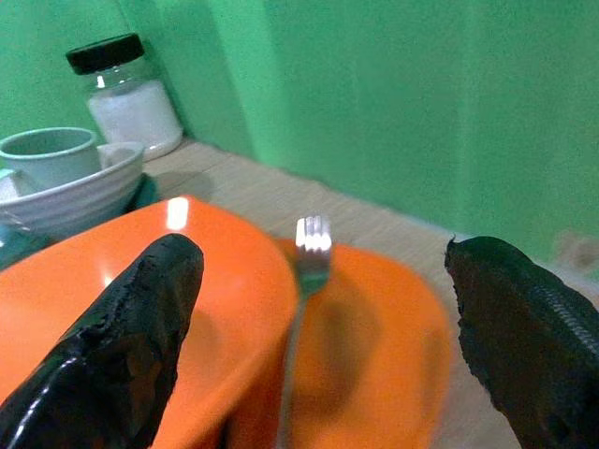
Quick one: depth of the spot at pixel (x=245, y=90)? Reply in plain English. -> About 14.0 inches from the camera.
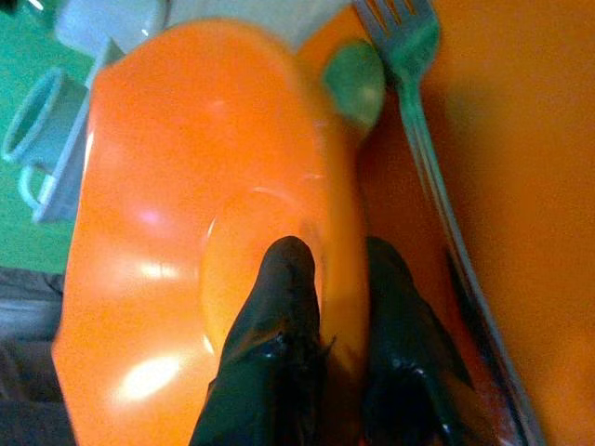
Quick one: depth of the spot at pixel (x=140, y=224)? Reply in plain English. -> About 7.1 inches from the camera.
